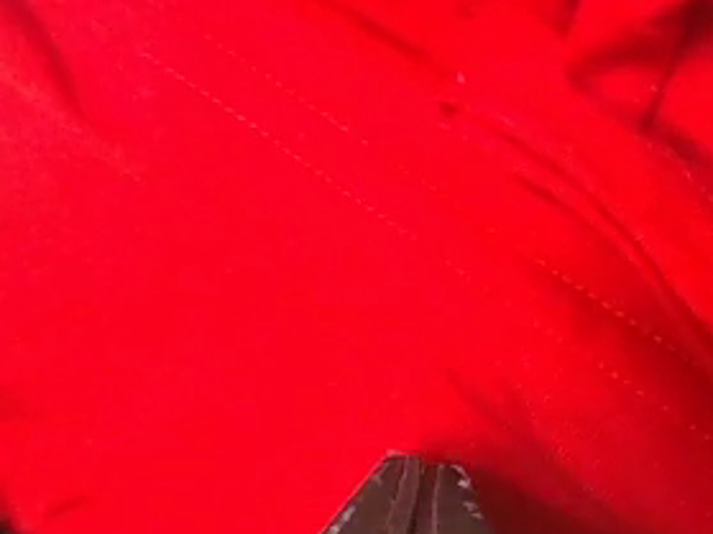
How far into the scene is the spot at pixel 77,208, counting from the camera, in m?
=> 0.18
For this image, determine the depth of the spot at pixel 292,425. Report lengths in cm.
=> 17
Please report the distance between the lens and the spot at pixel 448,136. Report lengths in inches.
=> 5
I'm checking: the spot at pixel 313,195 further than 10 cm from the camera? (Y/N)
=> Y
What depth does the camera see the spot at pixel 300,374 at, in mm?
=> 166
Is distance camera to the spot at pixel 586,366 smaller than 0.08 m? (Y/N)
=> N
